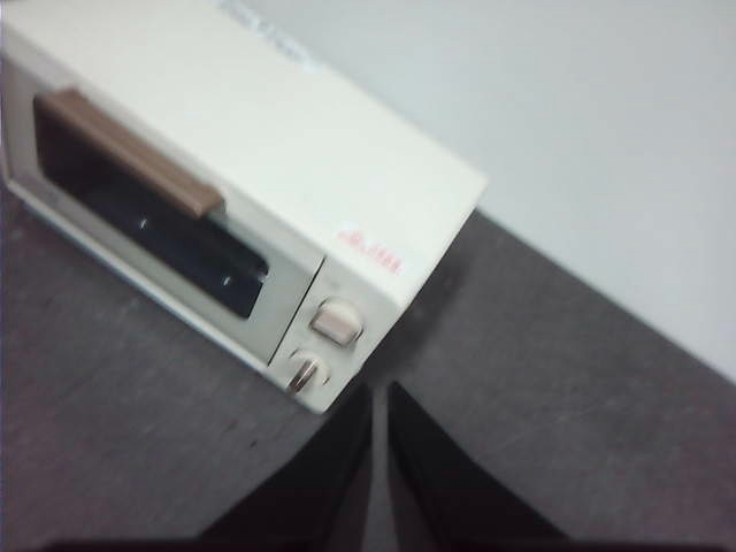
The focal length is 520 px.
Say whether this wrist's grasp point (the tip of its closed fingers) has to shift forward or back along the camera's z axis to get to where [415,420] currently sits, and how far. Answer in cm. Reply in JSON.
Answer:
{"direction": "back", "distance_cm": 2.4}

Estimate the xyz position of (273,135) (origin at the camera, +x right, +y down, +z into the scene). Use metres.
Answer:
(-0.078, -0.104, 0.387)

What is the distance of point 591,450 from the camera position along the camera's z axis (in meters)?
0.61

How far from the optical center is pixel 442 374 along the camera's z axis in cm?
58.5

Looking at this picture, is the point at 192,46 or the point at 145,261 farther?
the point at 145,261

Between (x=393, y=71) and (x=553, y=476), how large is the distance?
1.845 feet

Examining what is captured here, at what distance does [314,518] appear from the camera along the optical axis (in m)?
0.07

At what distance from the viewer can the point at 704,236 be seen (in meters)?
0.70

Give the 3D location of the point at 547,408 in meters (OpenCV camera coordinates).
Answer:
(0.203, 0.160, 0.619)

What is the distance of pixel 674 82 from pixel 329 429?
2.204ft

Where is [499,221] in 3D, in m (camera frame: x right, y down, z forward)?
(0.192, -0.083, 0.815)

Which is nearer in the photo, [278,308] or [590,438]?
[278,308]

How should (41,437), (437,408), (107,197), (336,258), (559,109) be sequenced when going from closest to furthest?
(336,258), (41,437), (107,197), (437,408), (559,109)

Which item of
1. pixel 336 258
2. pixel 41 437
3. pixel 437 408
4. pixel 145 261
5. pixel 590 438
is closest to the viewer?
pixel 336 258

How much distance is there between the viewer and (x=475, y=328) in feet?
2.14

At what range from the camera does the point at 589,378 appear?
26.76 inches

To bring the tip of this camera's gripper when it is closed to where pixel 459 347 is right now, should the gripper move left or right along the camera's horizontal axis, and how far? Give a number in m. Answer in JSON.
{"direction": "right", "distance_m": 0.098}

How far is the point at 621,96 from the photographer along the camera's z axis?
2.093 feet

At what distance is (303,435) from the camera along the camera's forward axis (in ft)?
1.56

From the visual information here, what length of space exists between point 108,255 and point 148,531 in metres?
0.23

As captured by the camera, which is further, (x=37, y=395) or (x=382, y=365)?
(x=382, y=365)

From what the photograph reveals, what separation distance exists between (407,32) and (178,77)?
1.344ft

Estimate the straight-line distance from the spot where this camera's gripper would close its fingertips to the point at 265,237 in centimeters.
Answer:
25.6

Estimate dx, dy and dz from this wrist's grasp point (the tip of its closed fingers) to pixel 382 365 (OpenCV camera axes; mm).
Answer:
(5, 68, 436)

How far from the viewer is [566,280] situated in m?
0.80

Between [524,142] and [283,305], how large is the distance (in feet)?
1.56
